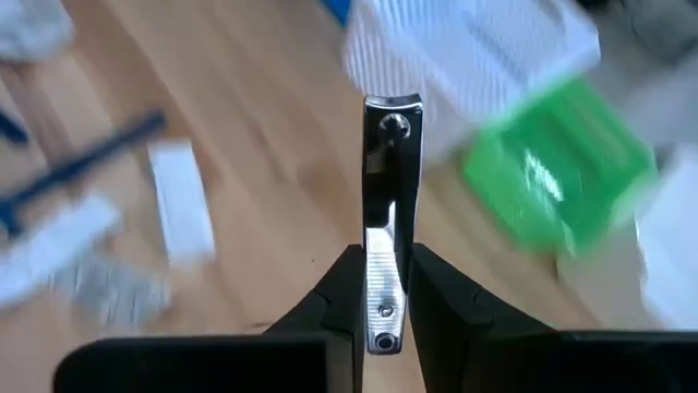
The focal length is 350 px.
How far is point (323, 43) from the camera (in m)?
0.340
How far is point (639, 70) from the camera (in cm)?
224.9
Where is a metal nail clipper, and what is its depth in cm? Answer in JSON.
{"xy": [390, 114], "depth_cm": 8.3}
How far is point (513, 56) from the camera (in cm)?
37.2
